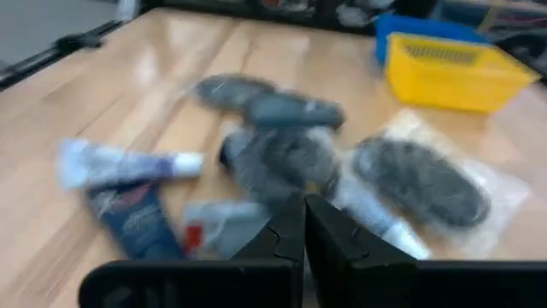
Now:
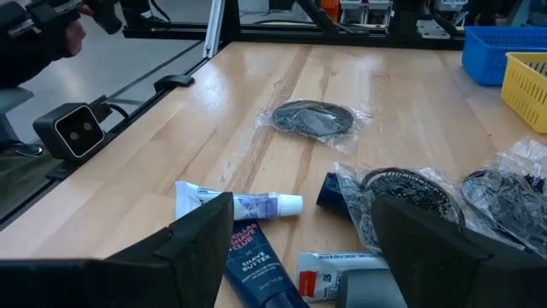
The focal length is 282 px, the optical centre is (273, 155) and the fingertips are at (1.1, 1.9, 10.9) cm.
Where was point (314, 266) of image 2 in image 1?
[202, 219]
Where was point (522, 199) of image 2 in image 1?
[395, 158]
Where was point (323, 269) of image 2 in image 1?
[211, 220]
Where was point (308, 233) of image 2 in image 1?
[206, 193]
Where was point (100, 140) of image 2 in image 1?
out of view
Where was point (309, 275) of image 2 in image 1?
[197, 228]
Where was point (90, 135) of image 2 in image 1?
out of view
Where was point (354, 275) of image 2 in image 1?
[235, 222]
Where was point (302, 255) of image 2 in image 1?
[192, 209]
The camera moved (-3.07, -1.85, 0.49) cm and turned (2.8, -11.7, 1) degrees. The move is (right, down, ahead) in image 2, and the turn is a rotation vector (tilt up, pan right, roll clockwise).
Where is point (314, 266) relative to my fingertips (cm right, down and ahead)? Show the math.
Same point in image 1: (202, 219)
Lens distortion: small
With the camera's turn undone = (202, 219) rotated by (-2.8, 11.7, -1) degrees = (262, 232)
Parallax in x = 262 − 314 = -52 px
Pixels from centre = 262 − 273 = -11 px
Depth = (focal length × move right − pixels from centre × move ahead) / parallax = (282 × (-3.07) − (-11) × 0.49) / (-52) = (-865.74 − (-5.39)) / (-52) = -860.35 / (-52) = 16.5 cm
Right of the camera = (x − centre x) × depth / focal length = (314 − 273) × 16.5 / 282 = 2.4 cm
Down from the camera = (y − centre y) × depth / focal length = (266 − 155) × 16.5 / 282 = 6.5 cm
Offset = (right, down, depth) − fingertips = (2.4, 6.5, 16.5) − (1.1, 1.9, 10.9) = (1.3, 4.6, 5.6) cm
Between the fingers? no
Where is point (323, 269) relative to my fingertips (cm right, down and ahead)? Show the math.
Same point in image 1: (211, 220)
Lens distortion: small
With the camera's turn undone = (211, 220) rotated by (-2.8, 11.7, -1) degrees = (270, 234)
Parallax in x = 270 − 323 = -53 px
Pixels from centre = 270 − 273 = -3 px
Depth = (focal length × move right − pixels from centre × move ahead) / parallax = (282 × (-3.07) − (-3) × 0.49) / (-53) = (-865.74 − (-1.47)) / (-53) = -864.27 / (-53) = 16.3 cm
Right of the camera = (x − centre x) × depth / focal length = (323 − 273) × 16.3 / 282 = 2.9 cm
Down from the camera = (y − centre y) × depth / focal length = (269 − 155) × 16.3 / 282 = 6.6 cm
Offset = (right, down, depth) − fingertips = (2.9, 6.6, 16.3) − (1.1, 1.9, 10.9) = (1.8, 4.7, 5.4) cm
Between the fingers? no
